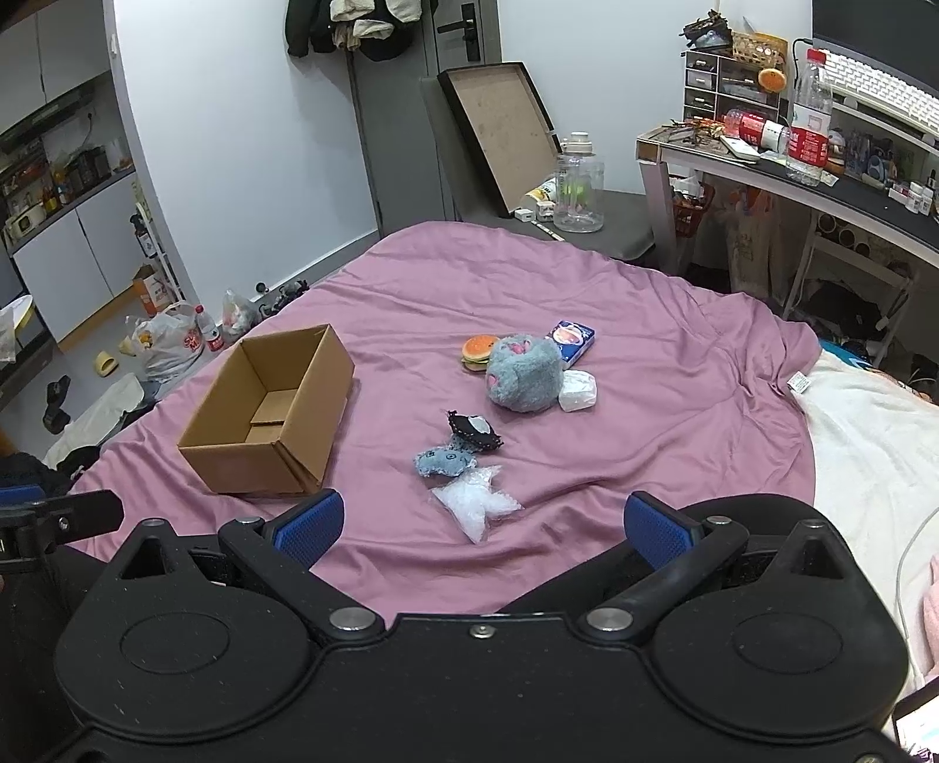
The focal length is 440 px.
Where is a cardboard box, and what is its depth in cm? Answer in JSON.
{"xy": [262, 430], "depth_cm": 50.2}
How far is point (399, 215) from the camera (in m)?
1.716
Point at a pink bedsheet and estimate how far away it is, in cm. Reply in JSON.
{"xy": [692, 417], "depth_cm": 43.1}
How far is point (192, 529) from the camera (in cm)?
40.0
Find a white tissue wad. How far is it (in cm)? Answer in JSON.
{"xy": [578, 390], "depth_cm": 45.3}
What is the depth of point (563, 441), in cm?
43.6
